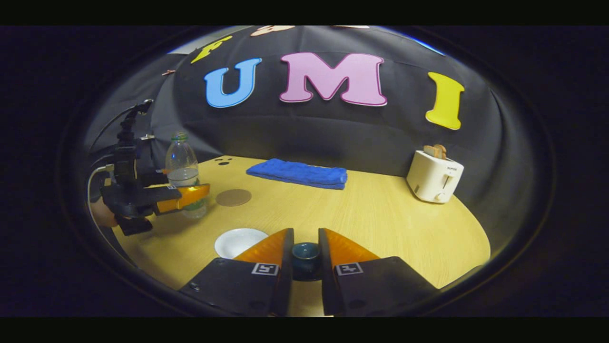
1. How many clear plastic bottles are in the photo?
Just one
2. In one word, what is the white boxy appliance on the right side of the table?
Toaster
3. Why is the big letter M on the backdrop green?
It isn't green; it's pink.
4. Camera distance of the wooden table @ (380, 219), in cm? Answer in JSON.
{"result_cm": 33.4}
5. Roughly how far is the folded blue towel @ (299, 173) from the white toaster @ (434, 182) in the actual scene, in cm? Answer in JSON.
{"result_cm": 45.2}
